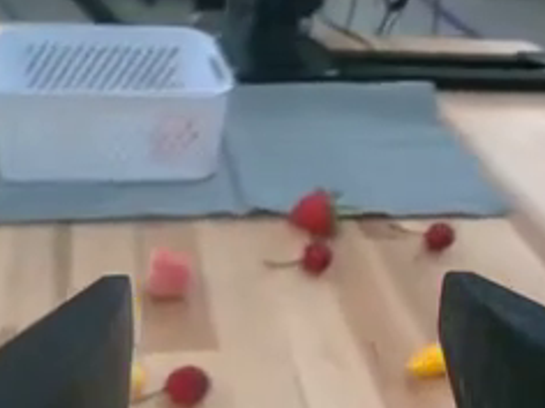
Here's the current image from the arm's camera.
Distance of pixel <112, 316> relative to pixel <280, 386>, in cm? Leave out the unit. 36.5
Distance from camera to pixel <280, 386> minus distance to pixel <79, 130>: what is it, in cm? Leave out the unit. -12.0
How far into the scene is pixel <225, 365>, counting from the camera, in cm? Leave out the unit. 44.9
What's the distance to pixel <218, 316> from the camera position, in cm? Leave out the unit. 48.4
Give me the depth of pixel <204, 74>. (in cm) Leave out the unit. 66.9
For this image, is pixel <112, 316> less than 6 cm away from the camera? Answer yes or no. no
